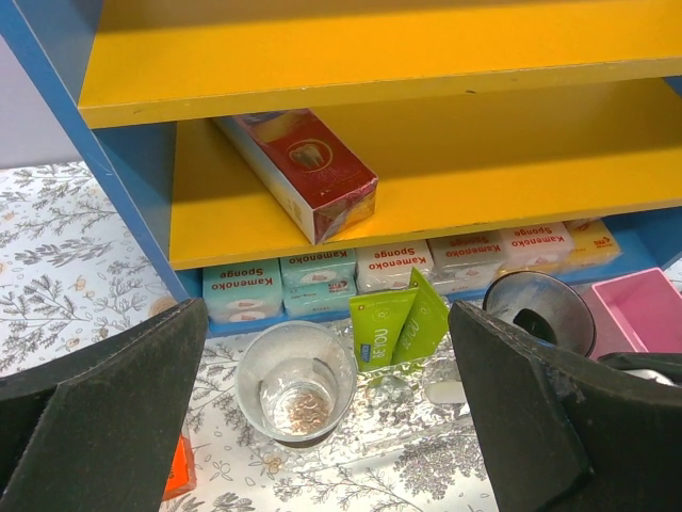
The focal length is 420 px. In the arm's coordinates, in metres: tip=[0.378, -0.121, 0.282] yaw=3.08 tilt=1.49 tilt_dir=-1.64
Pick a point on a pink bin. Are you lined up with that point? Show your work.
Pink bin: at (635, 308)
Where the gripper would land if lowered straight down: (321, 432)
Offset right in the picture: about 0.314 m
Offset up in the picture: about 0.129 m
Picture right, in the arm's axes = (cos(yaw), sin(yaw)) = (cos(3.08), sin(3.08)) = (-0.998, 0.062)
Picture up, in the arm's axes = (-sin(yaw), cos(yaw)) = (-0.062, -0.998)
Move = offset right * picture right + offset up * picture up = 0.314 * (-0.998, 0.062) + 0.129 * (-0.062, -0.998) = (-0.321, -0.109) m
New position = tip + move = (0.378, -0.121) + (-0.321, -0.109) = (0.057, -0.230) m
Distance to move = sqrt((-0.321)^2 + (-0.109)^2) = 0.339 m
Lined up (within 0.02 m)? 0.339 >= 0.02, so no
